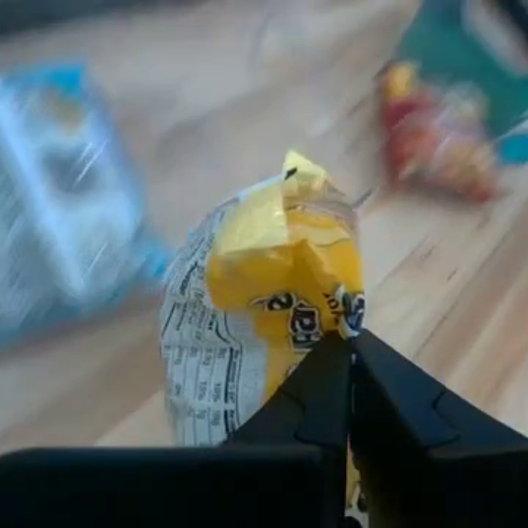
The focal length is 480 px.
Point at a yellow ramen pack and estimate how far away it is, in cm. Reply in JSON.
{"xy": [264, 288], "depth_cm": 11.2}
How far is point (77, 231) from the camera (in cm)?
21.8
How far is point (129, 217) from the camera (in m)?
0.237
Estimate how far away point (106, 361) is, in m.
0.245
